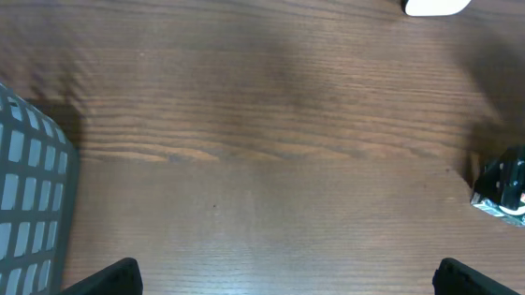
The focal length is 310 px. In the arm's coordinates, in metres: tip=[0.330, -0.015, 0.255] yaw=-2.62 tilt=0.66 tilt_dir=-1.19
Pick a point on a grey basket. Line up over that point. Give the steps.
Grey basket: at (30, 154)
Spot straight below the gripper: (259, 242)
Error right in the picture ≈ -0.193 m
Error up in the picture ≈ 0.073 m
Picture right, in the arm's axes = (cos(yaw), sin(yaw)) = (cos(-2.62), sin(-2.62)) = (-0.867, -0.498)
Picture up, in the arm's axes = (-sin(yaw), cos(yaw)) = (0.498, -0.867)
Move = error right × picture right + error up × picture up = -0.193 × (-0.867, -0.498) + 0.073 × (0.498, -0.867) = (0.204, 0.033) m
New position = tip + move = (0.330, -0.015) + (0.204, 0.033) = (0.534, 0.018) m
Length of the move = √(0.204² + 0.033²) = 0.207 m
Lined up to begin with (within 0.02 m)? 0.207 ≥ 0.02, so no
